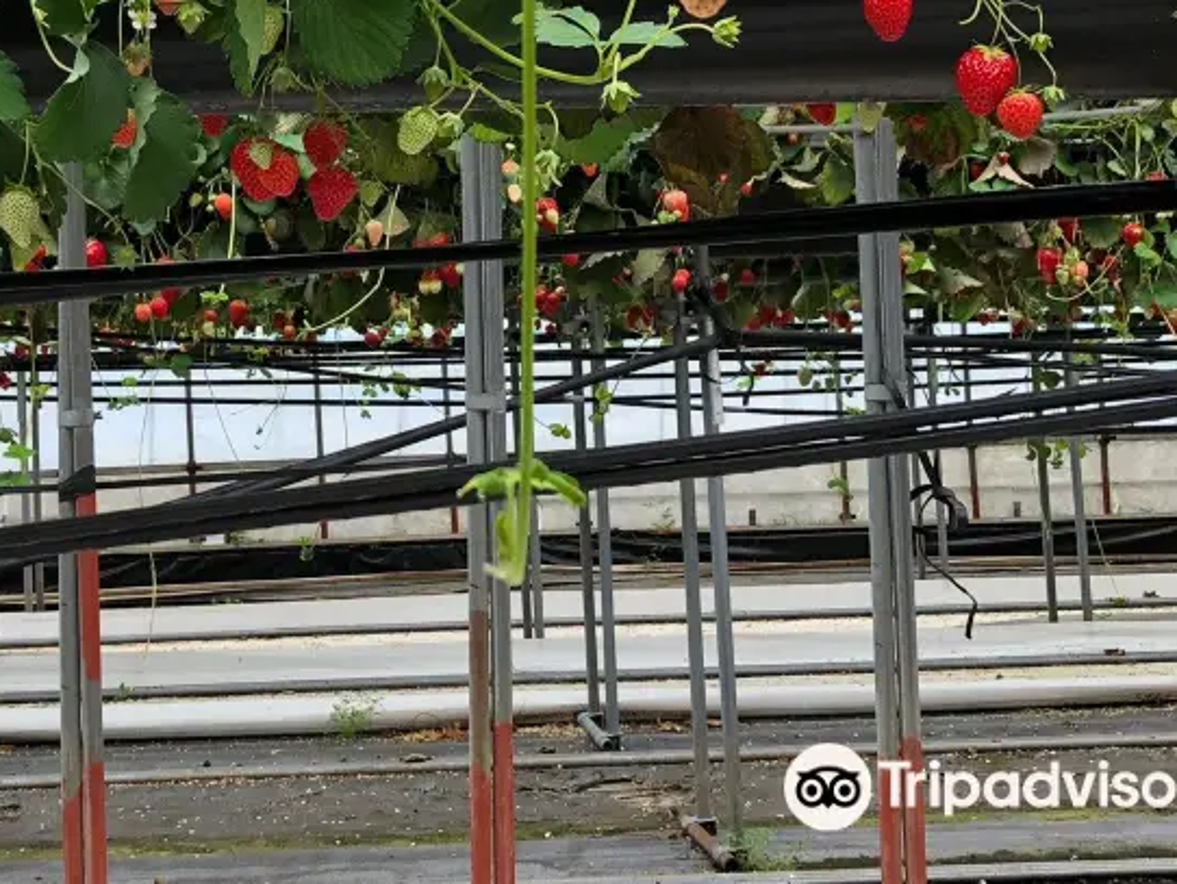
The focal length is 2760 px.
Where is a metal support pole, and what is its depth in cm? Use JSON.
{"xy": [722, 576], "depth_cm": 407.8}
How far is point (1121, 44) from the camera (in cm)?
163.1
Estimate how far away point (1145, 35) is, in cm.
161.9
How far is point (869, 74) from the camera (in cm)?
163.9
